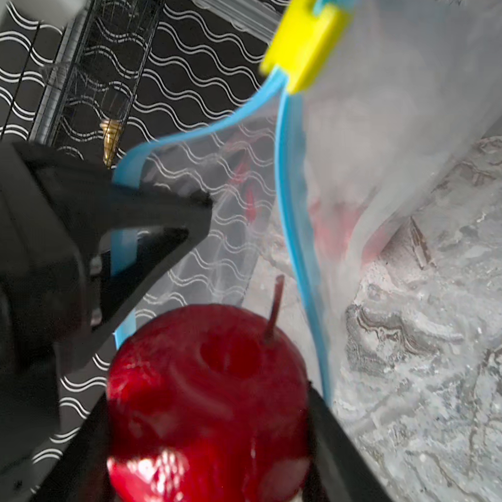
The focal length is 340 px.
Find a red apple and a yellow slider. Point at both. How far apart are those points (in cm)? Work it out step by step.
Red apple: pixel (207, 373), depth ≈ 8.0 cm
Yellow slider: pixel (307, 41), depth ≈ 6.3 cm
Offset in the image plane ≈ 6.8 cm
Depth offset = 8.0 - 6.3 = 1.7 cm
Distance = √(offset in the image plane² + depth offset²) = √(6.8² + 1.7²) = 7.0 cm
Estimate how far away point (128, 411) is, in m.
0.08
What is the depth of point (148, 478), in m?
0.07
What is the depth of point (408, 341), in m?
0.29
